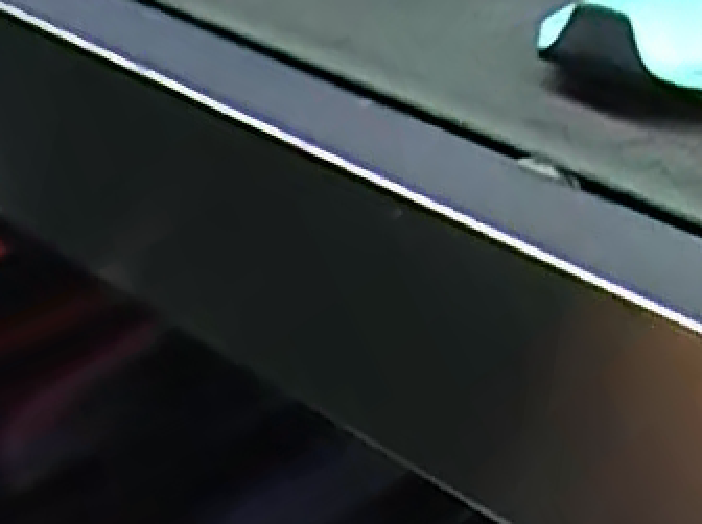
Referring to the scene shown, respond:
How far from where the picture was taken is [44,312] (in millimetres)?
1181

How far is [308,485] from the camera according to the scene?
88.7 centimetres

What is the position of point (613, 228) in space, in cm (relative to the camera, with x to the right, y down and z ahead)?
(10.8, -1.4, 54.6)

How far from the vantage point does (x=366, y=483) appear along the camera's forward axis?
35.45 inches

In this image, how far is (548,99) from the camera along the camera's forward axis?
1.517ft

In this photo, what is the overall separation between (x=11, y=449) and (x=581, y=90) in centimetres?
63.8

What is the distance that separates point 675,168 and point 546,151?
0.134 feet

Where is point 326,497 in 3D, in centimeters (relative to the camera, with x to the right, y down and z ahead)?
(-1.6, 15.7, 88.8)

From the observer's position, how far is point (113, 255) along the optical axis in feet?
2.15

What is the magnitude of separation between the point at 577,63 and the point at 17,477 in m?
0.64

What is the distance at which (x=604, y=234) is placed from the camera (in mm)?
552

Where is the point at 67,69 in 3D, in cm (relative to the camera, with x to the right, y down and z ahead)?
(-11.3, -7.7, 53.5)

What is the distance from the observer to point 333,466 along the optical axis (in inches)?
35.10

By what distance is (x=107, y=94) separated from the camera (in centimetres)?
53.5

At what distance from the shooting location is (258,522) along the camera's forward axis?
2.874 feet
